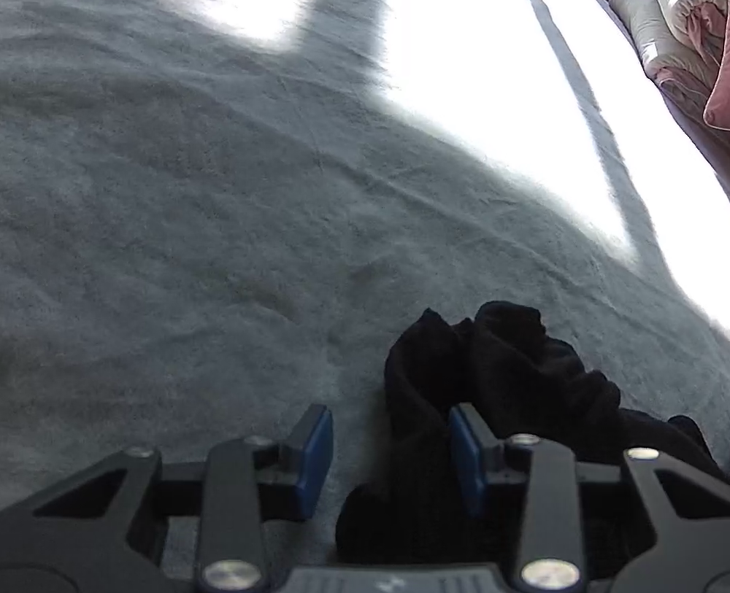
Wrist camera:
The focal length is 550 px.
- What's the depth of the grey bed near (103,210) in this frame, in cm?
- About 17.0 cm from the camera.
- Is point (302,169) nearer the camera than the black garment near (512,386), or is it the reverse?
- Pretty sure it's the black garment near (512,386).
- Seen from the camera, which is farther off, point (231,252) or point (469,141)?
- Point (469,141).
